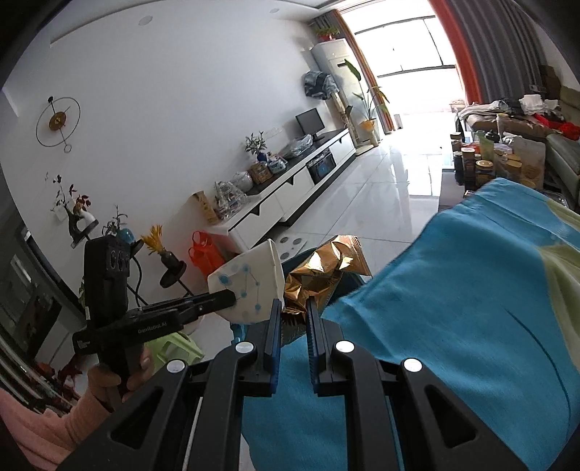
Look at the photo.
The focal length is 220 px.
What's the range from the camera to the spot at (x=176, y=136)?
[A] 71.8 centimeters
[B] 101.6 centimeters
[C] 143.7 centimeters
C
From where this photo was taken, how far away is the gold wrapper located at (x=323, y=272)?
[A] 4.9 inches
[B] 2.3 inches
A
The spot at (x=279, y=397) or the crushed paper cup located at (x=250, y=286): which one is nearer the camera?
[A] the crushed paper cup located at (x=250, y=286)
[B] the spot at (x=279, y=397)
B
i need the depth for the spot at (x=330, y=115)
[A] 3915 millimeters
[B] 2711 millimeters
B
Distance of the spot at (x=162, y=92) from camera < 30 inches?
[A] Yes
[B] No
B
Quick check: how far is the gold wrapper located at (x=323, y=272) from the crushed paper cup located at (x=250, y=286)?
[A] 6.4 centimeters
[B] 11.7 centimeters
B
